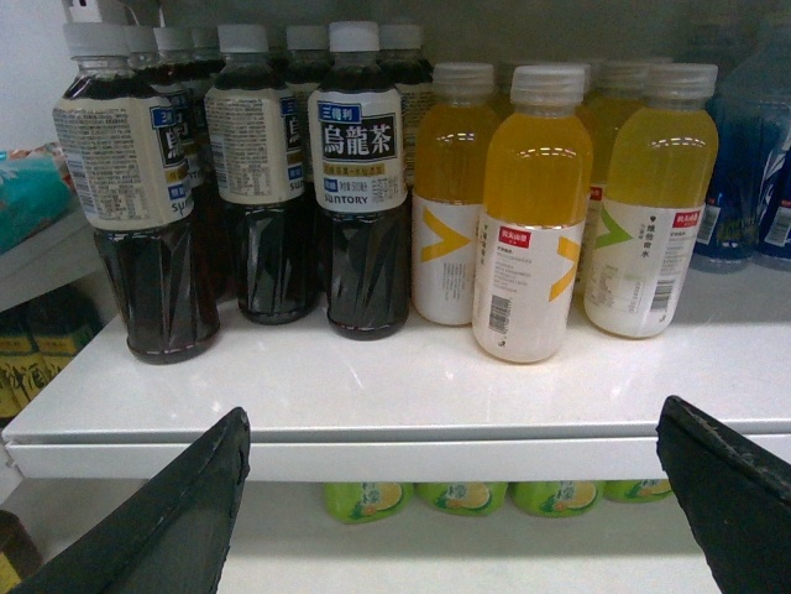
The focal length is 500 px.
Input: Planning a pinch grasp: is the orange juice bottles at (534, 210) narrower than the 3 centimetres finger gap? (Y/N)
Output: N
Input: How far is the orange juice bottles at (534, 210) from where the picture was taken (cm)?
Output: 28.9 centimetres, roughly.
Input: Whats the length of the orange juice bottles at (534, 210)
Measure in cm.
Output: It comes to about 18.2 centimetres.
